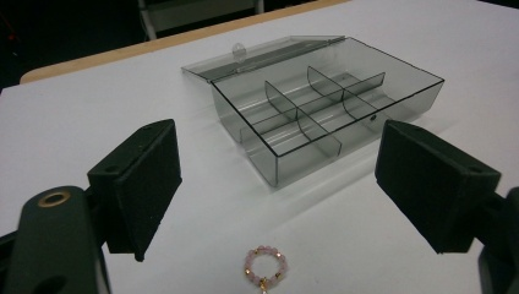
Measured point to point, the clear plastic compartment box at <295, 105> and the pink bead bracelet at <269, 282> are 0.158 metres apart.
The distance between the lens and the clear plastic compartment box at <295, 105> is 0.259 metres.
